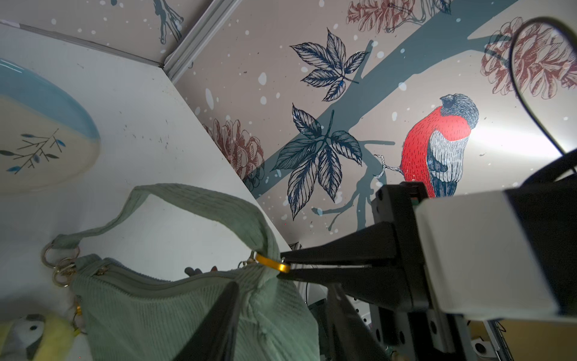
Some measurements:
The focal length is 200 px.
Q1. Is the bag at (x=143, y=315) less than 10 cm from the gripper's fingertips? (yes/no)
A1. no

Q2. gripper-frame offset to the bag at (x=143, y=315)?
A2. left 12.0 cm / down 8.7 cm / forward 4.1 cm

